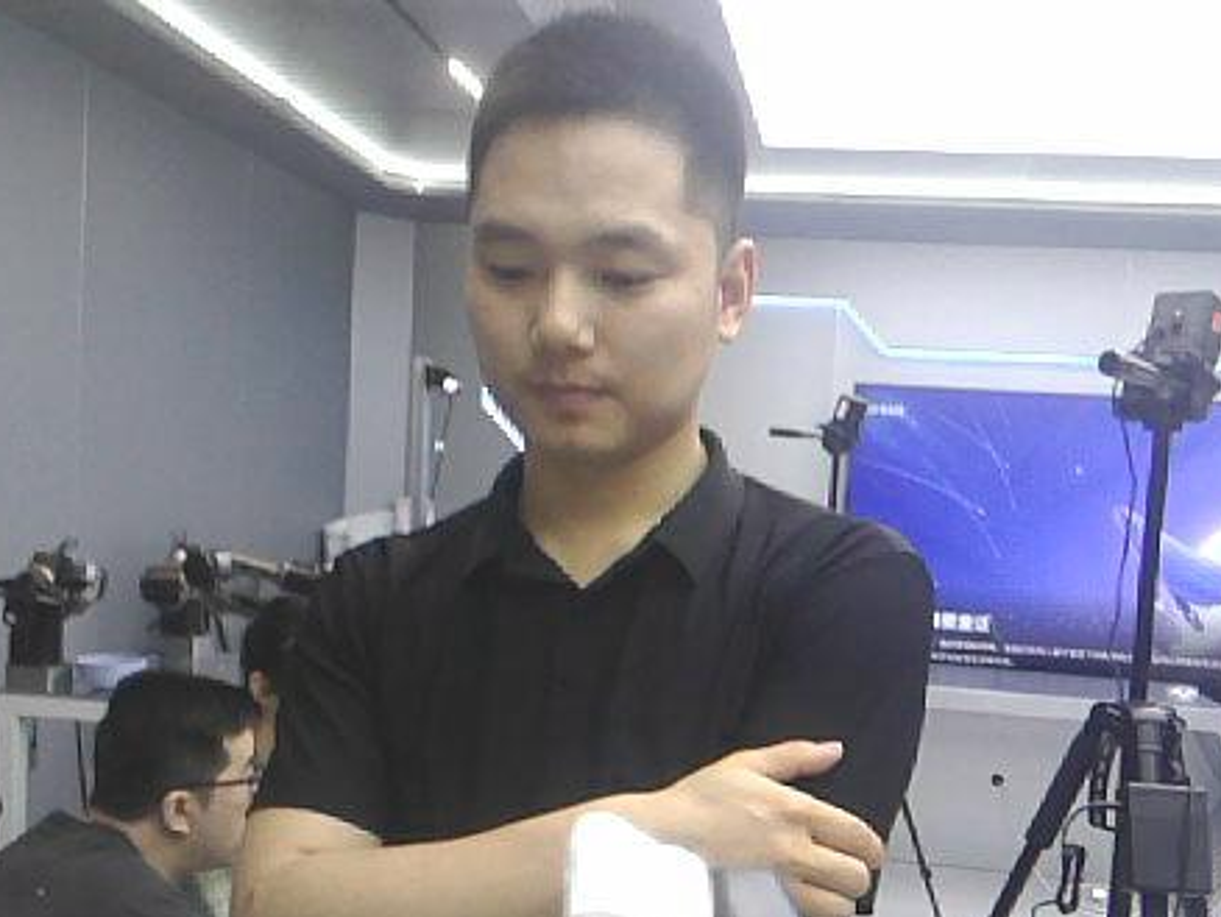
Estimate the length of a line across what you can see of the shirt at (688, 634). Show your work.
True size ≈ 37.4 cm
Opposite edges: (296, 644), (928, 629)
Size in the image = √((928 - 296)² + (644 - 629)²) = 632 px
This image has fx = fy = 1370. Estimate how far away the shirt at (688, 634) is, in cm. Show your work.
Distance from the camera = focal length × true size / size in the image = 1370 × 37.4 / 632 = 81.1 cm
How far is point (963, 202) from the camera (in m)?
3.683
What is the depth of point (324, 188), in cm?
358.9
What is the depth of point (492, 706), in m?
0.775
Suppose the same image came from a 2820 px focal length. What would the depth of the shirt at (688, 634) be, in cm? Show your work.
Distance from the camera = focal length × true size / size in the image = 2820 × 37.4 / 632 = 166.9 cm
